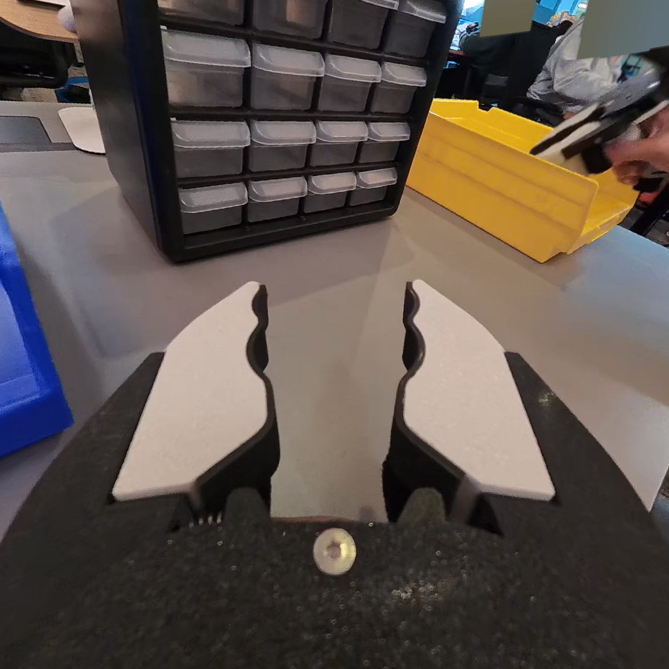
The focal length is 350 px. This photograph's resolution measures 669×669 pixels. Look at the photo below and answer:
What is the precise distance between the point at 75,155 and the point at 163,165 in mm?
255

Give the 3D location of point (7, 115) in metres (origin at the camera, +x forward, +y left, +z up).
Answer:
(0.421, 0.408, 0.277)

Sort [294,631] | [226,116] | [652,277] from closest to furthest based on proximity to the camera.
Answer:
[294,631]
[226,116]
[652,277]

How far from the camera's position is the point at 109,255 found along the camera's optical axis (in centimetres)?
27.4

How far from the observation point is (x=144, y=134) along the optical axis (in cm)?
20.6

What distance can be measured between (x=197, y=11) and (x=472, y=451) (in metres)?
0.261

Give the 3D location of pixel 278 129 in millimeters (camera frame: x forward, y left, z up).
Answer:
(254, 42, 158)

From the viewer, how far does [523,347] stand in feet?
0.947

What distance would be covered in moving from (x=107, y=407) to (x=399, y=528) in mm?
65

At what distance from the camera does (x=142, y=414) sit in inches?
3.00

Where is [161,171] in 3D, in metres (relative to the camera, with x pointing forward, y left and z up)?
(0.221, 0.113, 0.108)

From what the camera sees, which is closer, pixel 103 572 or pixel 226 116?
pixel 103 572

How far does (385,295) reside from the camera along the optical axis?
304 mm

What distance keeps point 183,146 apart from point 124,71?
4.7 centimetres

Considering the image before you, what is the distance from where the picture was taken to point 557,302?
0.349m

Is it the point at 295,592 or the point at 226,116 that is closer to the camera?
the point at 295,592

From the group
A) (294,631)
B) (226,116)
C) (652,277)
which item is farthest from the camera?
(652,277)

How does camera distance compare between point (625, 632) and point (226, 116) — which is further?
point (226, 116)

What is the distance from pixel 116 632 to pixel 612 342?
39.1cm

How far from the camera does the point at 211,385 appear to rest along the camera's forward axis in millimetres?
83

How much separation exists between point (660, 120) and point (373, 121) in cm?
31.2

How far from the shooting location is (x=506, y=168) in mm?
377

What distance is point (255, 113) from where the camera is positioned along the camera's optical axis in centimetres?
24.0
